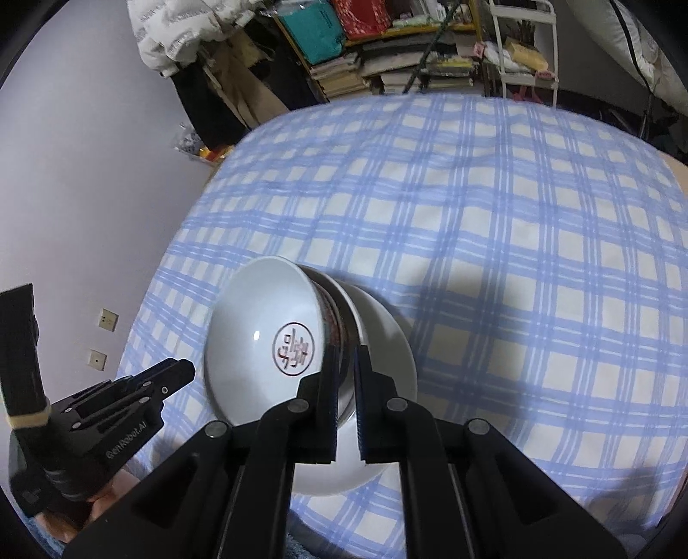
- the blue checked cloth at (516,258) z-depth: 7.7 inches.
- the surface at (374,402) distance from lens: 3.3 inches.
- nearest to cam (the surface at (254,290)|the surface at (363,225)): The surface at (254,290).
